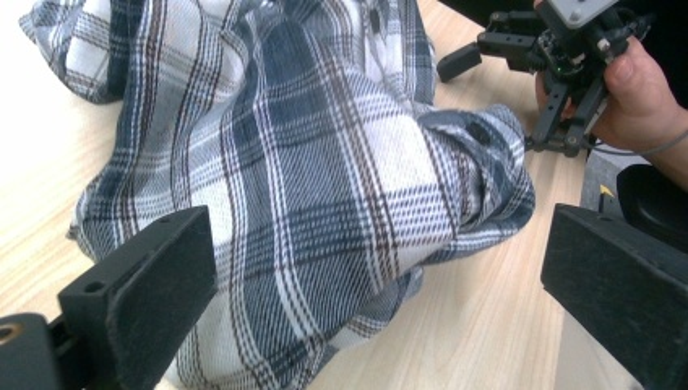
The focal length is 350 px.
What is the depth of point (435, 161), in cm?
10.1
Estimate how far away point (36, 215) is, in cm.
18.5
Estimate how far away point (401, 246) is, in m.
0.094
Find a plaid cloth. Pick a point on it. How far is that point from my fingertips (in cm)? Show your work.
Where the fingertips would meet: at (374, 218), depth ~ 11.4 cm
Plaid cloth: at (283, 129), depth ~ 11.3 cm
Forward = object depth - fingertip depth = 11.3 - 11.4 = -0.1 cm
Right of the fingertips ~ -2.9 cm
Down from the fingertips ~ -2.9 cm
Distance = sqrt(forward**2 + right**2 + down**2) = sqrt((-0.1)**2 + (-2.9)**2 + (-2.9)**2) = 4.1 cm
